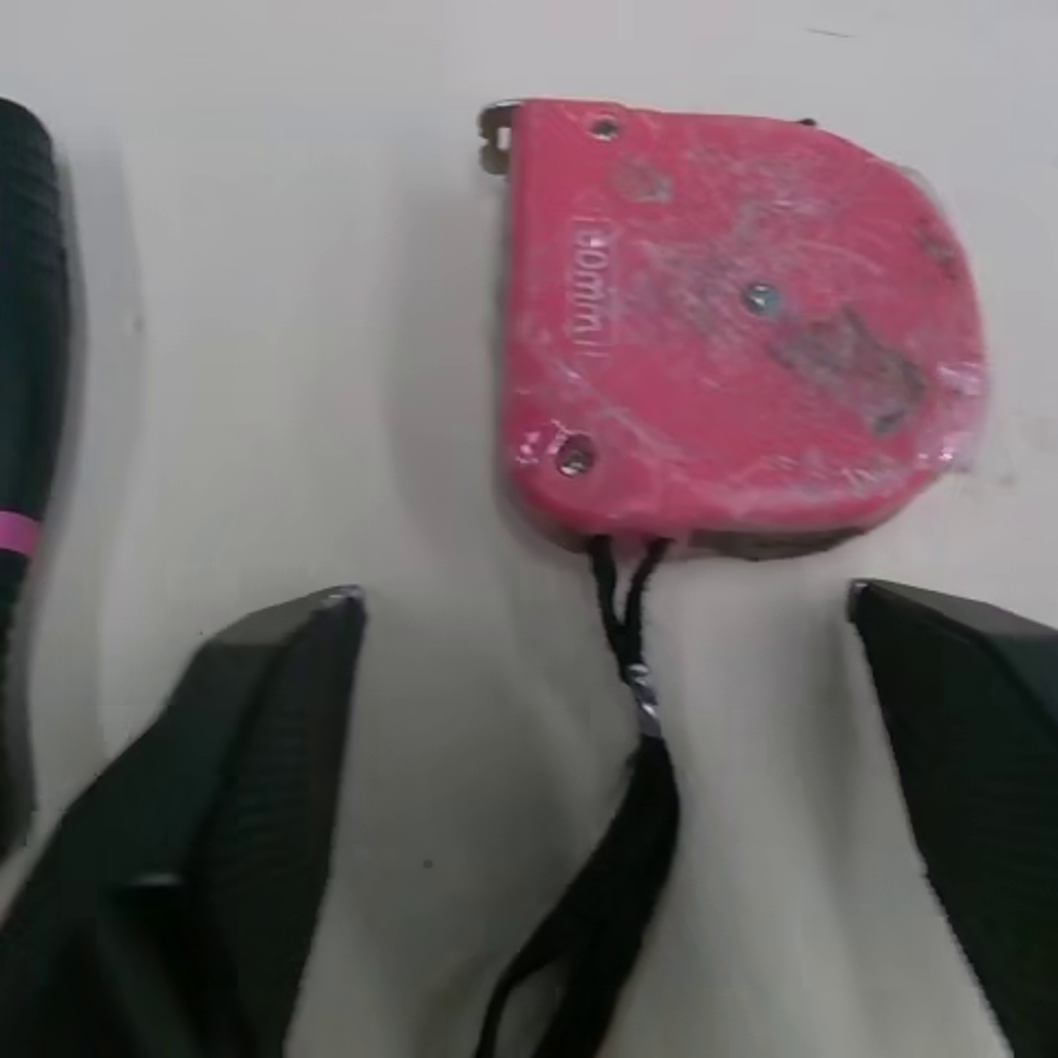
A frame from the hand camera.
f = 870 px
How wide is the tape measure from the gripper's point of view? (Unit: cm) Tell me briefly.
Answer:
From the image, the width of the tape measure is estimated at 6.1 cm.
How far is the tape measure from where the picture was taken? (Unit: cm) Tell me briefly.
Answer:
The tape measure is at a depth of 10.5 cm.
